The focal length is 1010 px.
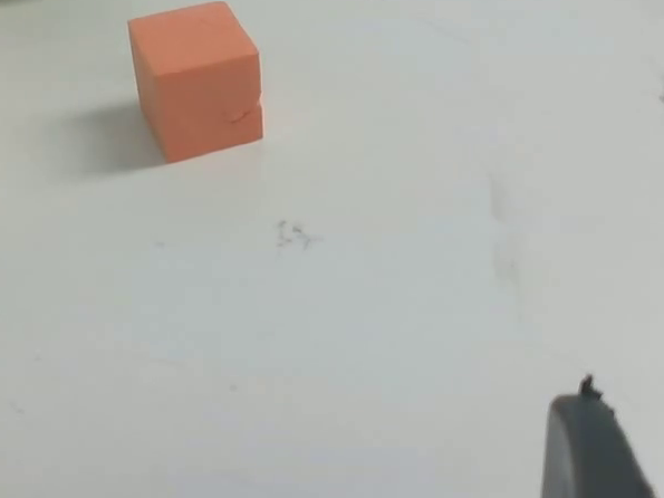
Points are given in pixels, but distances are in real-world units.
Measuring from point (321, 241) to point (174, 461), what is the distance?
3.39 inches

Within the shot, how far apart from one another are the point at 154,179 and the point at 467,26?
0.143 metres

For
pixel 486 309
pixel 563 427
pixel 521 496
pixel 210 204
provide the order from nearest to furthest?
pixel 563 427
pixel 521 496
pixel 486 309
pixel 210 204

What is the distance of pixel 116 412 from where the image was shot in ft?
0.852

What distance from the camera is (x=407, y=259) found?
0.300 m

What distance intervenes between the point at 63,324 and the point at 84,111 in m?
0.101

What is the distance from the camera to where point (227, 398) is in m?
0.263

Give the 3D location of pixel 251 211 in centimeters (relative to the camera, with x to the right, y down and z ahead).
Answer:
(-2.5, -1.2, 31.6)

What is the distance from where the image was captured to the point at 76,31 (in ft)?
1.280

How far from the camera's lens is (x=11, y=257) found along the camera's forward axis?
300 millimetres

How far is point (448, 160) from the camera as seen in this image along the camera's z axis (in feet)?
1.093

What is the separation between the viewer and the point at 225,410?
0.854 feet

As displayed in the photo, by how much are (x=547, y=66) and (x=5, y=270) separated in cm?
20.5

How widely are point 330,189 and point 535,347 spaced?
85mm

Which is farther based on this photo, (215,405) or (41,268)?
(41,268)

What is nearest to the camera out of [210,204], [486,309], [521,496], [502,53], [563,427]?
[563,427]

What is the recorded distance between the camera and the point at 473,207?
316mm

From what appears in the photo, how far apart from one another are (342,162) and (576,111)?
0.086m

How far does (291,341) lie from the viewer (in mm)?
277

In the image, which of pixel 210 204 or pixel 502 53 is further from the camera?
pixel 502 53

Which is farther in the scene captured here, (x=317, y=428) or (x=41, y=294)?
(x=41, y=294)

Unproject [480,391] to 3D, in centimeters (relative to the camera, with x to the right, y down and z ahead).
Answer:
(3.8, 3.7, 26.5)

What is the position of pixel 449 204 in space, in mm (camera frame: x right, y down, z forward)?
(37, -14, 317)
